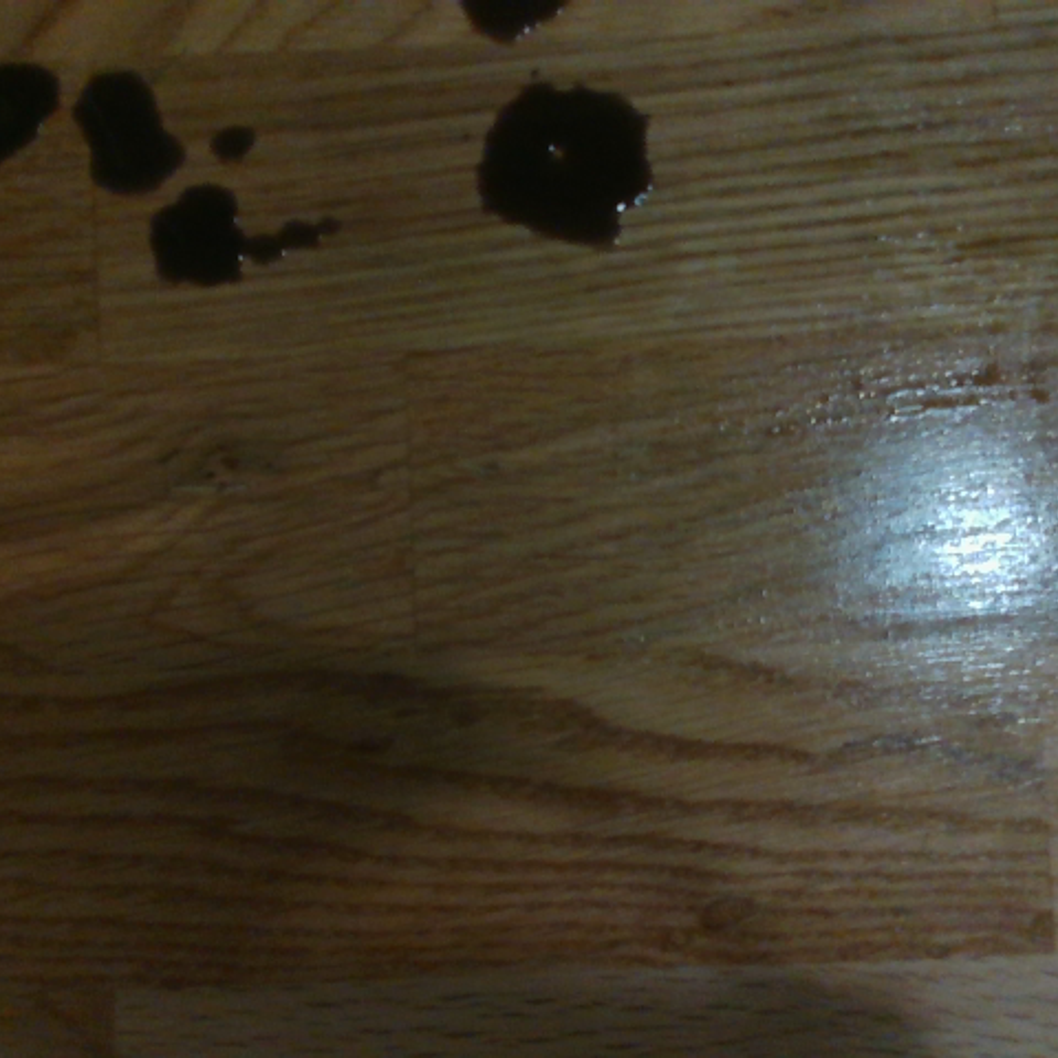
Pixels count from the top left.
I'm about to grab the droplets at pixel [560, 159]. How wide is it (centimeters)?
About 2.8 cm across.
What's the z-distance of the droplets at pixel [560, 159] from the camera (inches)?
8.9 in or so.
